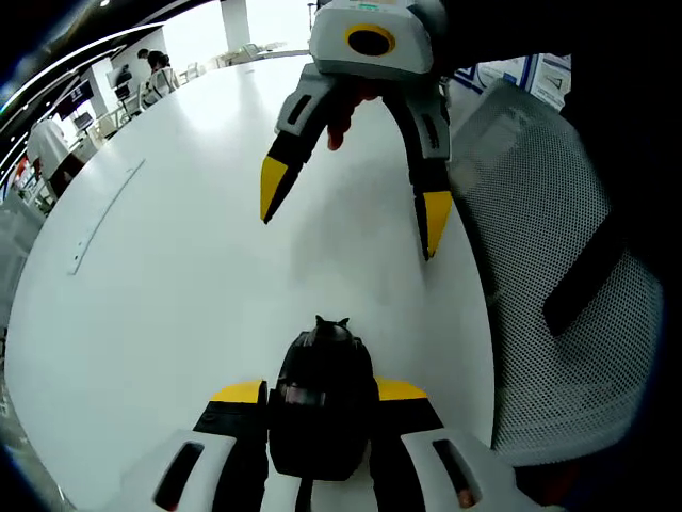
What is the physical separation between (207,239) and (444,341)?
10.13 inches

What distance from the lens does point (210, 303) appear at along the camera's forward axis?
18.5 cm

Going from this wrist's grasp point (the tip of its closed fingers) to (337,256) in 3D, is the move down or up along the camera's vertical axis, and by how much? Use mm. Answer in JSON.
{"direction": "up", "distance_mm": 69}

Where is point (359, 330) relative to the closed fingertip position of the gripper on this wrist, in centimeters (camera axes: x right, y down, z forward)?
(2.0, -0.8, 6.2)

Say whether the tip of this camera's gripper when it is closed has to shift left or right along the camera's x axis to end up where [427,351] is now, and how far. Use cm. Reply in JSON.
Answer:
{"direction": "right", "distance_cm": 7.8}

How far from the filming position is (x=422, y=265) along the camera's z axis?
0.208m

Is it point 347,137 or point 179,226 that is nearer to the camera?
point 179,226

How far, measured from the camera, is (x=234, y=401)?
75 millimetres

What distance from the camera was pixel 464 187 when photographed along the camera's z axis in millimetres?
281

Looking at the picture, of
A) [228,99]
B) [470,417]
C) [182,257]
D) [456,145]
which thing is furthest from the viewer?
[228,99]

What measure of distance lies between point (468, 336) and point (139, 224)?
428 millimetres

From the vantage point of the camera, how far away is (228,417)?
0.063 meters

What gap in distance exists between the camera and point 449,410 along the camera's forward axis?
0.464 feet

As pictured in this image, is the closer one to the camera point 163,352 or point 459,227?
point 163,352

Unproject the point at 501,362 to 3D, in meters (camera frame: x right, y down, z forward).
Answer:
(0.178, 0.099, 0.171)

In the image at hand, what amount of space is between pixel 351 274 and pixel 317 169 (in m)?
0.159

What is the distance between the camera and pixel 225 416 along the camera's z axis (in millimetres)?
64

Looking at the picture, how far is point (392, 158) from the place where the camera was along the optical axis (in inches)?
11.67

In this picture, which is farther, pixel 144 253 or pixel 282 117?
pixel 144 253

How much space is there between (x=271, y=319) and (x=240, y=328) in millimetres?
28

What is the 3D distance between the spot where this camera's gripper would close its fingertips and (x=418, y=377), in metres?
0.084

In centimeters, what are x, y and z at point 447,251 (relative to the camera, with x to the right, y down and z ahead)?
(12.4, -1.8, 21.8)

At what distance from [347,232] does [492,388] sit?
0.214 meters

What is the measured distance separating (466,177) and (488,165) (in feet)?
0.145

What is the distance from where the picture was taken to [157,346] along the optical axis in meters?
0.160

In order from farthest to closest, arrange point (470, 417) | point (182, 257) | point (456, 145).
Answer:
point (456, 145) > point (182, 257) > point (470, 417)

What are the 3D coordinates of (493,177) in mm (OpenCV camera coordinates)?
(224, -124, 232)
